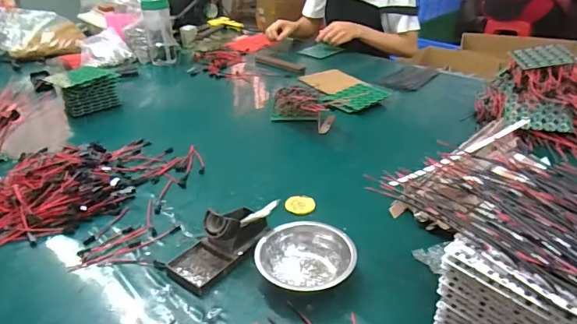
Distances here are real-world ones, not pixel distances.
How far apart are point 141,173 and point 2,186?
0.22 metres

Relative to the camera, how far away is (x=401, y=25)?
1.39 metres

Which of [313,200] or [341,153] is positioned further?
[341,153]

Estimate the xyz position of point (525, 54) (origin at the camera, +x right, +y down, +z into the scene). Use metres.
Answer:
(0.503, -0.228, 0.923)

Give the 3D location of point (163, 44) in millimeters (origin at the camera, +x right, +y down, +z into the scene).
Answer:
(-383, -361, 1328)

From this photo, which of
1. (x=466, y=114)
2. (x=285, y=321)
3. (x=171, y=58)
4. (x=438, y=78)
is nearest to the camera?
(x=285, y=321)

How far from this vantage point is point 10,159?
0.85 meters

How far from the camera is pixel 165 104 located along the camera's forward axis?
4.654 ft

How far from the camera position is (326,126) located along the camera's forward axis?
3.092 ft

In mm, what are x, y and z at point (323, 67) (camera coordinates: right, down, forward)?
(114, -305, 1396)

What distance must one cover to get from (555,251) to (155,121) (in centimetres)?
86.4

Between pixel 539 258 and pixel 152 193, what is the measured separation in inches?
22.77

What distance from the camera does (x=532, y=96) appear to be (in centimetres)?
85.5

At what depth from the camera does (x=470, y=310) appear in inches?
17.85

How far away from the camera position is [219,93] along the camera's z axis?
4.040 feet

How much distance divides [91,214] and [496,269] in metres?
0.57

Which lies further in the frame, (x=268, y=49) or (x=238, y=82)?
(x=268, y=49)

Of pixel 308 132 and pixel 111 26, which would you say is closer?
pixel 308 132

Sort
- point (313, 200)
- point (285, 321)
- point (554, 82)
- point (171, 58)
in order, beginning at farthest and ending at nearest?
point (171, 58), point (554, 82), point (313, 200), point (285, 321)

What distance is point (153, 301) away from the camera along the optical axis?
0.54 meters

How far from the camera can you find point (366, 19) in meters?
1.44

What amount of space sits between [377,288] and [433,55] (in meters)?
1.72

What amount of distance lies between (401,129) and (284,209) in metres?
0.40
